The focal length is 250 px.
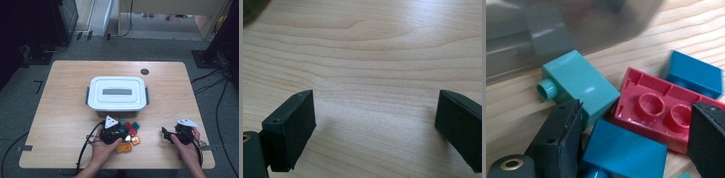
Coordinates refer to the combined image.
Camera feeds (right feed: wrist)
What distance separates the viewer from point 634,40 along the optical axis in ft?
0.525

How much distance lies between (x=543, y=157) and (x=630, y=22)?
0.100m

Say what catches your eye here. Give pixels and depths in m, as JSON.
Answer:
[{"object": "teal brick", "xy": [580, 84], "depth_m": 0.100}, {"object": "red brick", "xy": [658, 116], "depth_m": 0.100}, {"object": "dark blue brick", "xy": [624, 155], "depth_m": 0.088}]

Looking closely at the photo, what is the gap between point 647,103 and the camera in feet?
0.350

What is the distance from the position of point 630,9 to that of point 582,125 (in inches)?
2.70

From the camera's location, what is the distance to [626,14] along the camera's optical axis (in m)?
0.132

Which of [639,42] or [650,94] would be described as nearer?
[650,94]

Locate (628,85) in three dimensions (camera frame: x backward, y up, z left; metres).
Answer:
(-0.113, 0.001, -0.011)

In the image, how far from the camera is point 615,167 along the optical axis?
84mm

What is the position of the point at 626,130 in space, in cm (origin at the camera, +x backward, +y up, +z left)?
(-9.6, -1.6, -0.8)

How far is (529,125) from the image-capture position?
10.8 centimetres

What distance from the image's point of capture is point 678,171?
10.7 cm

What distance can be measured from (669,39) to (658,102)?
0.261 ft

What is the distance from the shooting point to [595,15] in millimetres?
118

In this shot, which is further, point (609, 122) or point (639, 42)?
point (639, 42)

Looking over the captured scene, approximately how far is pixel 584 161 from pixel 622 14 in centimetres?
8.0

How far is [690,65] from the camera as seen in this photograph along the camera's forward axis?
0.144 m

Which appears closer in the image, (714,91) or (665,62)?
(714,91)
